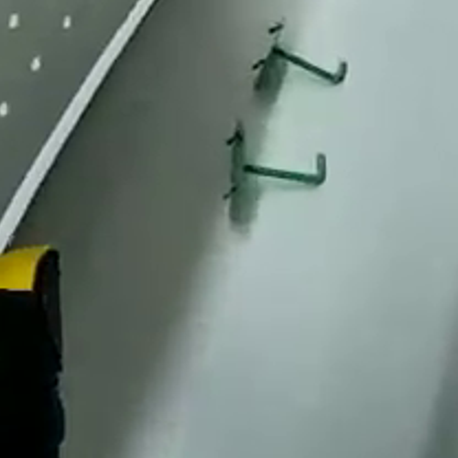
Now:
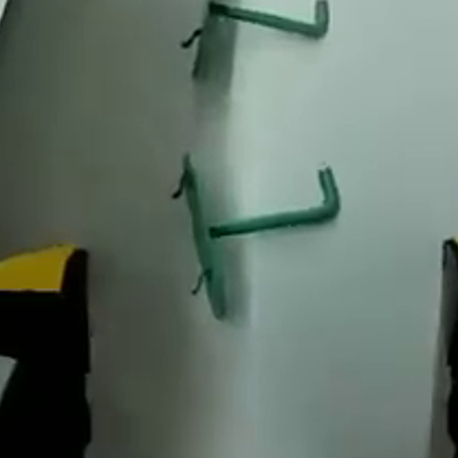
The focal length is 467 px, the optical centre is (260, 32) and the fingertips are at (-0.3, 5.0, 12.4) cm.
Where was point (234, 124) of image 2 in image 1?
[273, 120]
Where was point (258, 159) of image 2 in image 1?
[283, 140]
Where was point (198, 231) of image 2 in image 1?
[237, 164]
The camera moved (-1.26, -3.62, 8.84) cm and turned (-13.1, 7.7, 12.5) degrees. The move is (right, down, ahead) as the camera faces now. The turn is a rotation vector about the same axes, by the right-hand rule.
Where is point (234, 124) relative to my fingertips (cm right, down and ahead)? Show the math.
In image 1: (273, 120)
Lens distortion: small
Corrected for the turn = (273, 120) rotated by (13.1, -7.7, -12.5) degrees = (218, 15)
Shift in y = 15 − 124 = -109 px
Pixels from centre = 15 − 32 = -17 px
Depth = (focal length × move down − pixels from centre × move ahead) ÷ shift = (467 × (-3.62) − (-17) × 8.84) ÷ (-109) = (-1690.54 − (-150.28)) ÷ (-109) = -1540.26 ÷ (-109) = 14.1 cm
Right of the camera = (x − centre x) × depth ÷ focal length = (234 − 260) × 14.1 ÷ 467 = -0.8 cm
Down from the camera = (y − centre y) × depth ÷ focal length = (124 − 32) × 14.1 ÷ 467 = 2.8 cm
Offset = (right, down, depth) − fingertips = (-0.8, 2.8, 14.1) − (-0.3, 5.0, 12.4) = (-0.5, -2.2, 1.7) cm
Is that point where the fingertips would close? no
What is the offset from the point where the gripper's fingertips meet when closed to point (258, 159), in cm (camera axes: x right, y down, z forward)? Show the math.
In image 1: (283, 140)
Lens distortion: small
Corrected for the turn = (283, 140) rotated by (13.1, -7.7, -12.5) degrees = (231, 31)
Shift in y = 31 − 159 = -128 px
Pixels from centre = 31 − 32 = -1 px
Depth = (focal length × move down − pixels from centre × move ahead) ÷ shift = (467 × (-3.62) − (-1) × 8.84) ÷ (-128) = (-1690.54 − (-8.84)) ÷ (-128) = -1681.7 ÷ (-128) = 13.1 cm
Right of the camera = (x − centre x) × depth ÷ focal length = (258 − 260) × 13.1 ÷ 467 = -0.1 cm
Down from the camera = (y − centre y) × depth ÷ focal length = (159 − 32) × 13.1 ÷ 467 = 3.6 cm
Offset = (right, down, depth) − fingertips = (-0.1, 3.6, 13.1) − (-0.3, 5.0, 12.4) = (0.2, -1.4, 0.7) cm
Is that point where the fingertips would close? maybe
